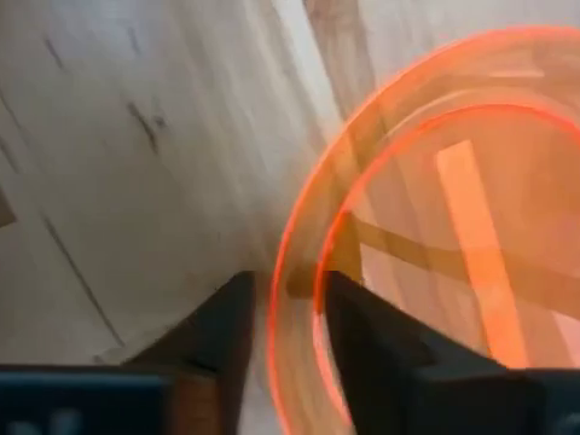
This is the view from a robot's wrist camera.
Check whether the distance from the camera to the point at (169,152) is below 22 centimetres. Yes.
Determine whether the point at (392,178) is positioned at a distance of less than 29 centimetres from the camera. Yes.
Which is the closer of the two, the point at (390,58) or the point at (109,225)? The point at (109,225).
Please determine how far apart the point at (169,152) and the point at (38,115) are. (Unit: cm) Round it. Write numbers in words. Three centimetres.
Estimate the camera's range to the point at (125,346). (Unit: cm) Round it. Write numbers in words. Ten centimetres.
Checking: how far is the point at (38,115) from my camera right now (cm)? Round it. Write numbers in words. Nine centimetres.
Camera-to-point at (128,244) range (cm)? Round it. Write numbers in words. Ten centimetres.
